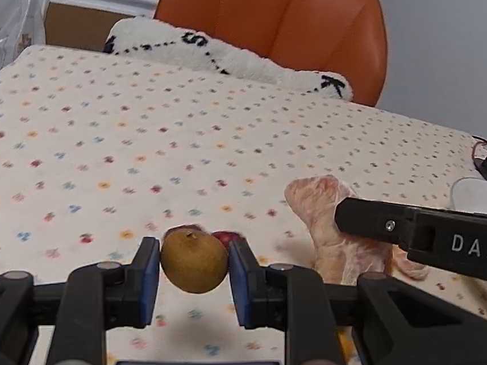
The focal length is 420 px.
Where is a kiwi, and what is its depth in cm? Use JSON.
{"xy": [193, 256], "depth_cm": 14.6}
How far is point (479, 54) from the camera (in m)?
1.118
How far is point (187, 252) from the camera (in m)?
0.147
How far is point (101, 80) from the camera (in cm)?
42.6
